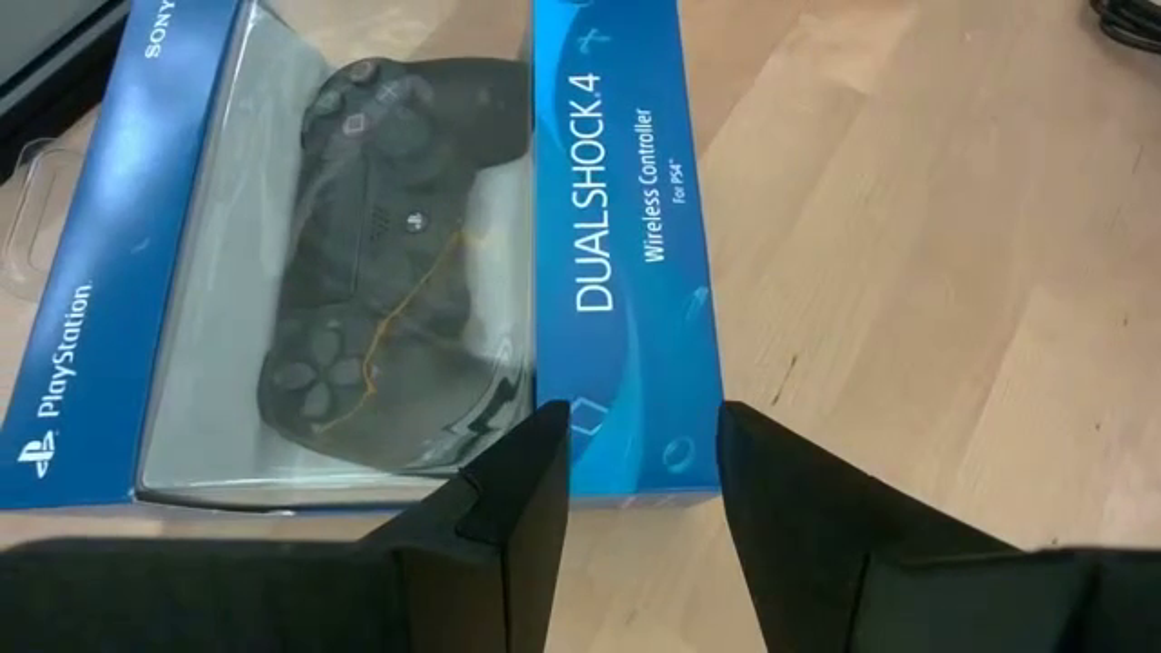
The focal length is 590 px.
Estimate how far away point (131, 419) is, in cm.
14.9
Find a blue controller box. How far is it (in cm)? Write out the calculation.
Location: (628, 236)
Edges: (57, 256), (704, 256)
Size in pixels = 704 - 57 = 647 px
True size ≈ 18.1 cm
Distance from the camera = focal length × true size / size in pixels = 590 × 18.1 / 647 = 16.5 cm
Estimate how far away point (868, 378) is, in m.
0.22
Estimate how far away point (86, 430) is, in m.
0.15
